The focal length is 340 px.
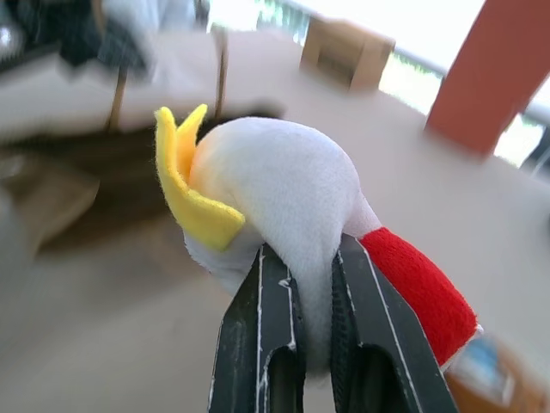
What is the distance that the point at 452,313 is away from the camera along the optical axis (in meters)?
0.083

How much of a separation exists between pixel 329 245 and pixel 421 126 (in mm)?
563

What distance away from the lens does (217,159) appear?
0.294 feet

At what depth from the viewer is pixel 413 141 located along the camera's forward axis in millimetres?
523

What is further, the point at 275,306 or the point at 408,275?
the point at 408,275

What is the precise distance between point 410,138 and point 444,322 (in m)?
0.500

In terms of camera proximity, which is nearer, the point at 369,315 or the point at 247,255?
the point at 369,315

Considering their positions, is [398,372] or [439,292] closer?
[398,372]

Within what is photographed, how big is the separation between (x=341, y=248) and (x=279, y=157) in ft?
0.088

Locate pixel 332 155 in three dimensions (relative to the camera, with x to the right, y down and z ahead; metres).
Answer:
(0.016, -0.014, 0.090)

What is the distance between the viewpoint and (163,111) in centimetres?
8.7

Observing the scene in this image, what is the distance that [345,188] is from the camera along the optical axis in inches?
3.46

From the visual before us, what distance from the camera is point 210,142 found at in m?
0.097

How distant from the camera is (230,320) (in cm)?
6.2

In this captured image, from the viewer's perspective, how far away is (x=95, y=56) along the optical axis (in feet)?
0.674

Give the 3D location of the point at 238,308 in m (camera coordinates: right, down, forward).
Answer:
(-0.006, 0.019, 0.064)

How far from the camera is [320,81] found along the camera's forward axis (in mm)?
624

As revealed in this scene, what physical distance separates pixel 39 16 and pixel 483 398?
13.16 inches

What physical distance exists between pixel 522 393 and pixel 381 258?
18.5 cm

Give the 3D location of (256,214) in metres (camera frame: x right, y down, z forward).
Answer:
(-0.003, 0.002, 0.078)

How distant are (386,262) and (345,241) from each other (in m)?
0.018
